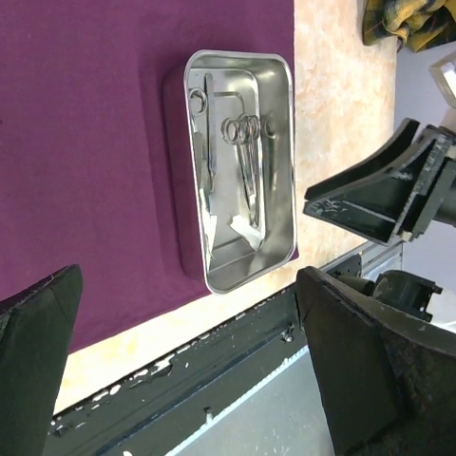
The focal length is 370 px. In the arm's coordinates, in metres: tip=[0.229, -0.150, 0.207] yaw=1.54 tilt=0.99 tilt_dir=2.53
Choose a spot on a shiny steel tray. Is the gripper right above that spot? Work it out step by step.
Shiny steel tray: pixel (236, 235)
Going straight down, the gripper lands at: (39, 235)
Gap right in the picture ~ 0.235 m
Gap up in the picture ~ -0.019 m
Picture right, in the arm's axes = (cos(yaw), sin(yaw)) = (cos(1.54), sin(1.54)) = (0.031, 1.000)
Picture up, in the arm's axes = (-sin(yaw), cos(yaw)) = (-1.000, 0.031)
Move = gap right * picture right + gap up * picture up = 0.235 * (0.031, 1.000) + (-0.019) * (-1.000, 0.031) = (0.026, 0.234) m
New position = tip + move = (0.229, -0.150) + (0.026, 0.234) = (0.255, 0.084) m
Length of the move = sqrt(0.026**2 + 0.234**2) = 0.235 m
Lined up (within 0.02 m)? 0.235 >= 0.02, so no
